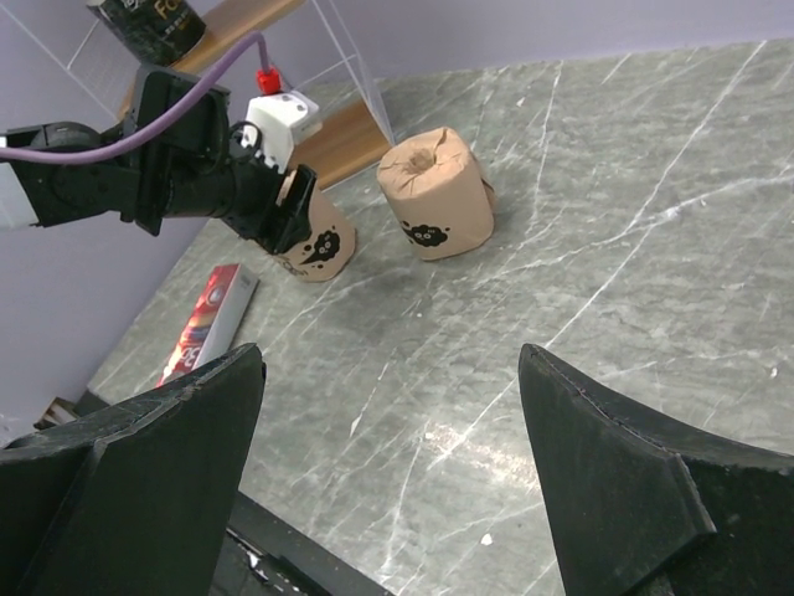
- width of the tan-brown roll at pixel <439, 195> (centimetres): 10.3
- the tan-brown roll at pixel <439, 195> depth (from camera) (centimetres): 50.7
